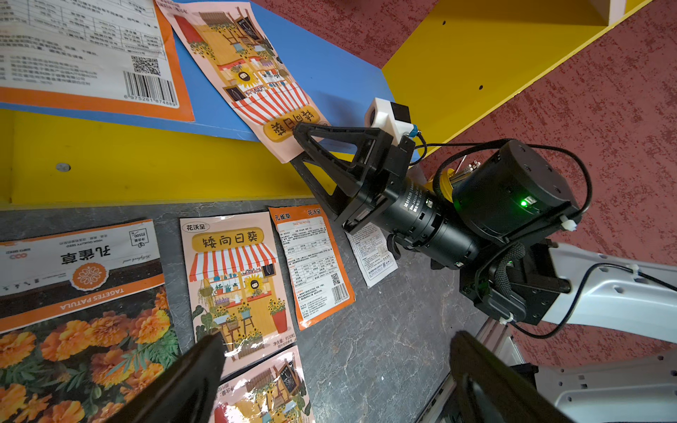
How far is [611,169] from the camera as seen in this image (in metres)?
0.52

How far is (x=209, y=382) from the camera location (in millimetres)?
87

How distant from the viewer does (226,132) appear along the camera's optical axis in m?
0.21

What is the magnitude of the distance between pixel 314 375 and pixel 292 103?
32.2 cm

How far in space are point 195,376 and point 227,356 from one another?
224 mm

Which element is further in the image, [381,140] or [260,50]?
[260,50]

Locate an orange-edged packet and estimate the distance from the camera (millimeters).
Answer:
[73,55], 155 millimeters

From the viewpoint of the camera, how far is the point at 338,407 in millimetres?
316

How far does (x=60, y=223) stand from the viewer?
227 millimetres

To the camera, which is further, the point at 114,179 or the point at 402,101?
the point at 402,101

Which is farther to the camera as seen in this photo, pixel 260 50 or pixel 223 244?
pixel 223 244

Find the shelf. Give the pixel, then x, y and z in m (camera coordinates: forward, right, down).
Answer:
(109,157), at (0.262, -0.250, -0.054)

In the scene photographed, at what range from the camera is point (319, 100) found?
1.021 ft

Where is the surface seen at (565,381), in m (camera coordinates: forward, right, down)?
(0.337, 0.326, 0.228)

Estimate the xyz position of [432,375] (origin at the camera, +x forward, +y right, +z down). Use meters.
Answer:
(0.442, 0.179, 0.288)

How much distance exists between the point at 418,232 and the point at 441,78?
31.1 cm

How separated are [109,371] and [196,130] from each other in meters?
0.21

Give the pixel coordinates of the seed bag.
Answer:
(252, 73)

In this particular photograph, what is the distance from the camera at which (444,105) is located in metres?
0.40

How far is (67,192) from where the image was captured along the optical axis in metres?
0.23
